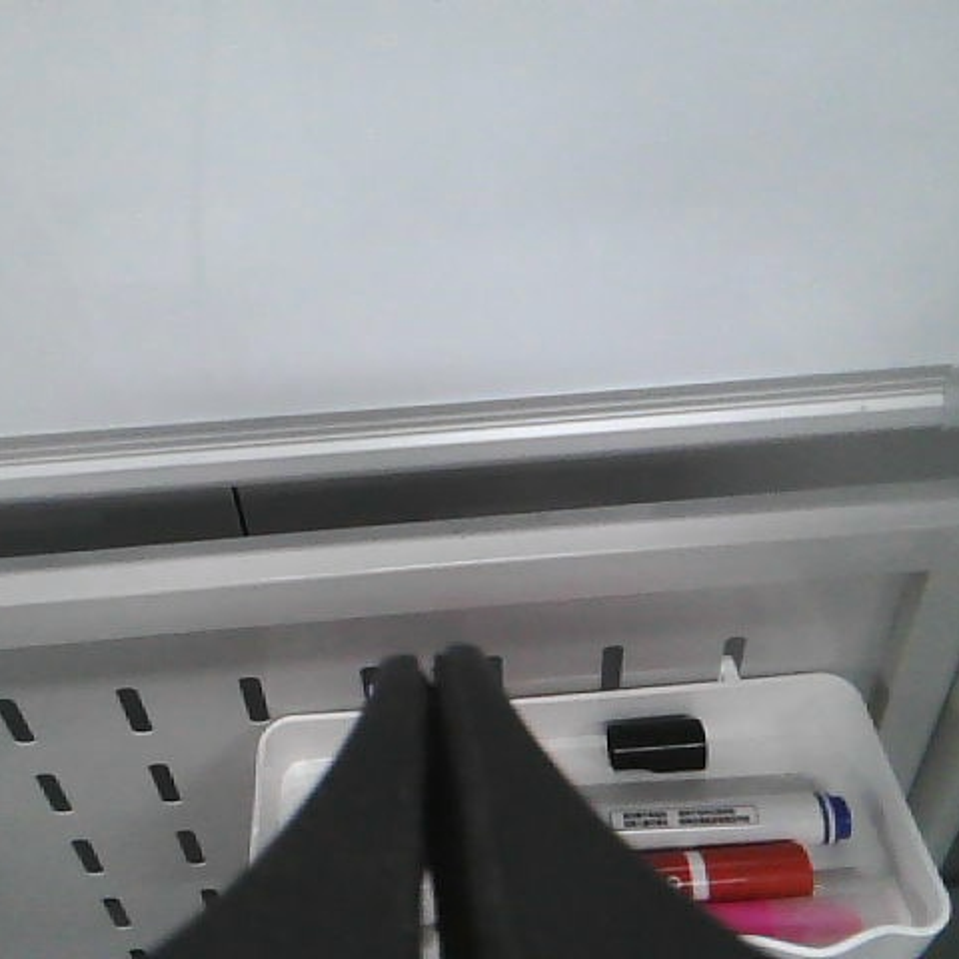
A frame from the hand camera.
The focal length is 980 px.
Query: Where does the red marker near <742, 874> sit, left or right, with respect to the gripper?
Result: Right
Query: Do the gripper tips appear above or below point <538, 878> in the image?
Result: Above
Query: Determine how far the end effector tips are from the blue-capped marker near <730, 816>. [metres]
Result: 0.242 metres
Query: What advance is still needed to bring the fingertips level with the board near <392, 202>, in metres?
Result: 0.155 metres
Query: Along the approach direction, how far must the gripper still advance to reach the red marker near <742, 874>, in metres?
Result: 0.146 metres
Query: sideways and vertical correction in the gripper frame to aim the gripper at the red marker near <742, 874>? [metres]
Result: 0.098 metres right and 0.162 metres down
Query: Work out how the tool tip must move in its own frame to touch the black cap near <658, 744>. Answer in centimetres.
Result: 7.7 centimetres right, 13.7 centimetres down and 17.9 centimetres forward
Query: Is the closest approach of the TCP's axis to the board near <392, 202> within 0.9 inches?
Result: Nope
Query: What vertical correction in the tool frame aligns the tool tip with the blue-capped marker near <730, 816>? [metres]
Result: 0.152 metres down
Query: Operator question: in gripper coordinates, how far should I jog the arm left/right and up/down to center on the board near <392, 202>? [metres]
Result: 0.010 metres left and 0.045 metres up
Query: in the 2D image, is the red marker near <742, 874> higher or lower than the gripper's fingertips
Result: Lower
